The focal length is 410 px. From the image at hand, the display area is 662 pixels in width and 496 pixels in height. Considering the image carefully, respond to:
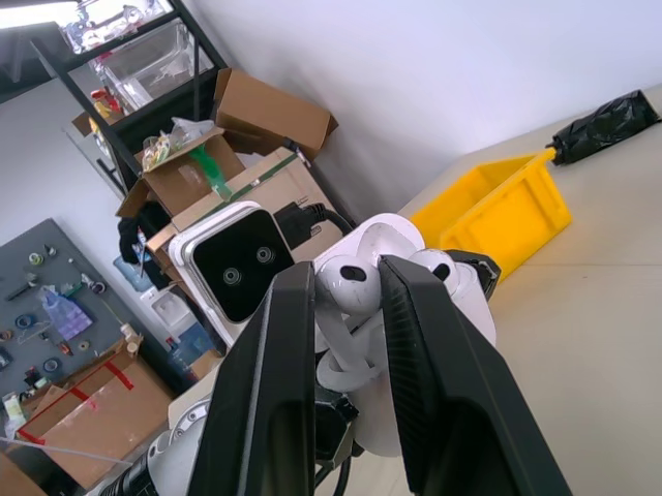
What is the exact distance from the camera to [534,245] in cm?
40.2

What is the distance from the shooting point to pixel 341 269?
0.10 m

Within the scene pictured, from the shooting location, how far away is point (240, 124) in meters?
1.10

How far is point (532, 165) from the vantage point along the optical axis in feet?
1.28

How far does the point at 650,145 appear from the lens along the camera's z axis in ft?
1.46

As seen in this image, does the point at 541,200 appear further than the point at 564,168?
No

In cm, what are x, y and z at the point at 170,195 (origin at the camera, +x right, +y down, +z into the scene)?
(-39.4, -13.2, 104.2)

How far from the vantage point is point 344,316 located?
0.10 meters

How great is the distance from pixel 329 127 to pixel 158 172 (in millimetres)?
494

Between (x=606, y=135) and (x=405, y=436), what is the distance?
0.57 meters

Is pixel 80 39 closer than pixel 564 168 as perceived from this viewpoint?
No

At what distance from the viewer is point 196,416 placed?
253mm

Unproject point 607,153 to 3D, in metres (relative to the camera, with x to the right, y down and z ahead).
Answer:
(0.349, -0.116, 0.497)

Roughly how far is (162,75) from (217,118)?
1.827 ft

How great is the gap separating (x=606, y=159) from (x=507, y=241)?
0.21 meters

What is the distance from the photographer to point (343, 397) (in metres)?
0.12

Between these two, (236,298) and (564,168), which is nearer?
(236,298)
